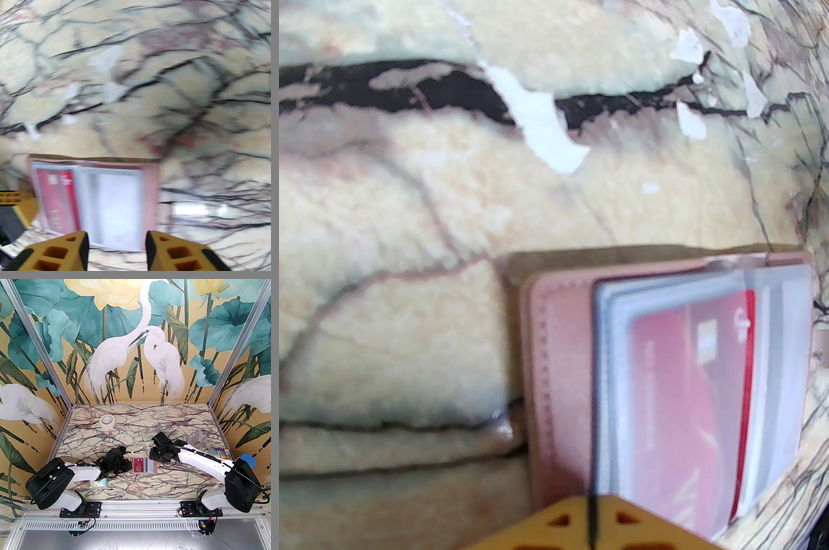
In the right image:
Prompt: Question for the scene: gripper goes 0.3 in ahead in its facing direction — is the red credit card at pixel 687,411 still beyond it? (yes/no)
Response: yes

Prompt: Please check if the fingers are aligned to the red credit card at pixel 687,411 within 0.72 in. (yes/no)
Response: no

